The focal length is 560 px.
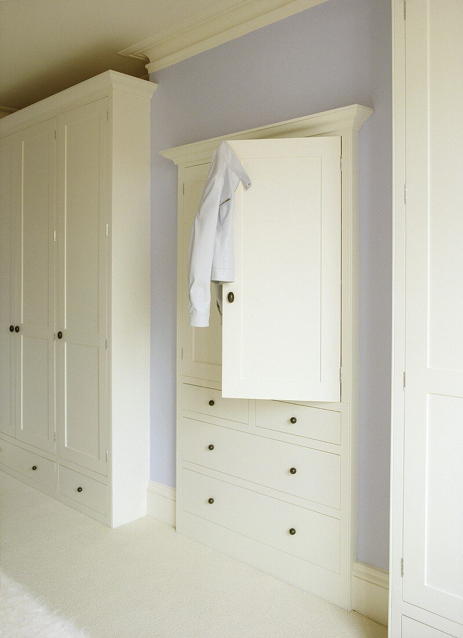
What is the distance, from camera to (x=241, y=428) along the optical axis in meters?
2.78

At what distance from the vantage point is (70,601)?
2430 mm

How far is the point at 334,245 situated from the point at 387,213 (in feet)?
0.80

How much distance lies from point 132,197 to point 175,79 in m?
0.70

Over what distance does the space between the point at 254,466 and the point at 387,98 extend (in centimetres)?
174

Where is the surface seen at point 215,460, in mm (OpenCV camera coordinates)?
(-84, 726, 2906)

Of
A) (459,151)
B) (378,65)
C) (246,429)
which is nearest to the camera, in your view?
(459,151)

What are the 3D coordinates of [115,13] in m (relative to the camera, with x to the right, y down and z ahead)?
(-0.57, -1.51, 2.79)

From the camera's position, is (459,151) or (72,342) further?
(72,342)

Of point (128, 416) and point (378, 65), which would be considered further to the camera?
point (128, 416)

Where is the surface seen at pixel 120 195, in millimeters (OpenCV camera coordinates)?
(-620, -693, 3164)

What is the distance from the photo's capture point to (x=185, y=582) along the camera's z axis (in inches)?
103

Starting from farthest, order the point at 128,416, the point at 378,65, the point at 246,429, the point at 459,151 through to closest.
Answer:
the point at 128,416 → the point at 246,429 → the point at 378,65 → the point at 459,151

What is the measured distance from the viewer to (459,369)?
180 centimetres

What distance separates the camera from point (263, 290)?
2.44 m

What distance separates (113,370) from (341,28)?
2.04 m

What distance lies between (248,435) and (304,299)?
30.7 inches

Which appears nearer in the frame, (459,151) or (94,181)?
(459,151)

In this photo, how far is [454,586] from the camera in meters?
1.83

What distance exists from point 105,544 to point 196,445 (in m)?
0.70

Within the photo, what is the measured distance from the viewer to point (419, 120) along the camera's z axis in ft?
6.14

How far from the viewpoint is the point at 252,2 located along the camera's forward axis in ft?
8.70

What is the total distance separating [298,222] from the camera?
7.83 feet
